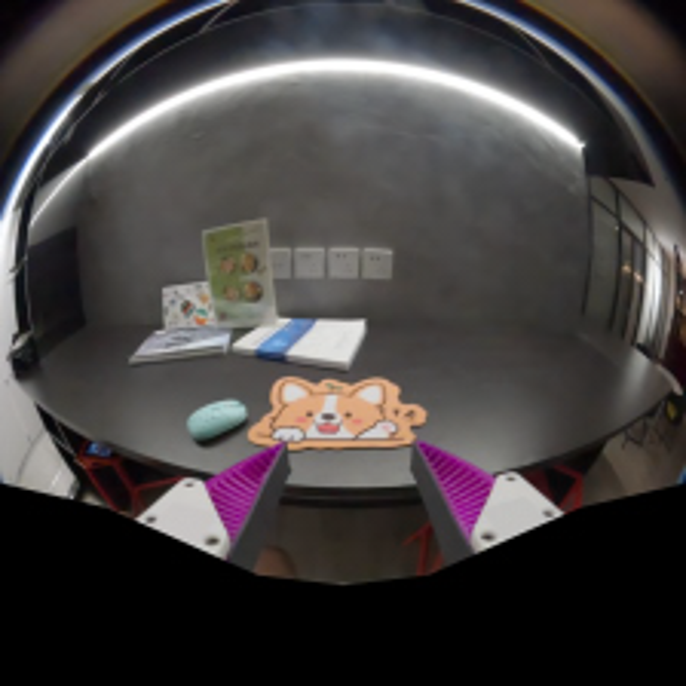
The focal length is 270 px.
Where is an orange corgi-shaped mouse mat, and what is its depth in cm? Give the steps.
Location: (341, 405)
Edges: (267, 413), (424, 413)
Apparent size = 424 - 267 = 157 px
True size ≈ 26.5 cm
Depth = focal length · true size / apparent size = 270 · 26.5 / 157 = 45.6 cm
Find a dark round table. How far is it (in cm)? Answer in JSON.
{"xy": [491, 384], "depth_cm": 51.8}
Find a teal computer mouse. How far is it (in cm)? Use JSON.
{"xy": [218, 421], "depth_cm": 36.5}
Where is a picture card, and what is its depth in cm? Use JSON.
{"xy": [237, 261], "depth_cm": 71.2}
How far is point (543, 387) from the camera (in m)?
0.49
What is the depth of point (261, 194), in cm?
70.8
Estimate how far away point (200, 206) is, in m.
0.71
